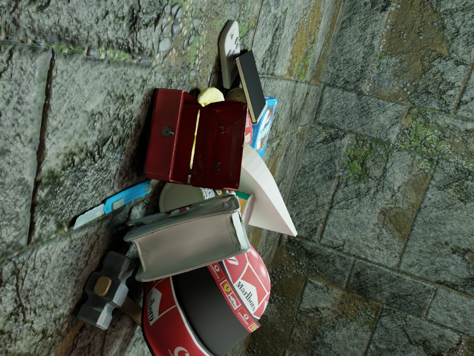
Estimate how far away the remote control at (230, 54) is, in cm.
100.6
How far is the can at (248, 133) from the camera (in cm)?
113.6
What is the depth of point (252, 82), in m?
1.059
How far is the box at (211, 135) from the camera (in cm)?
78.6
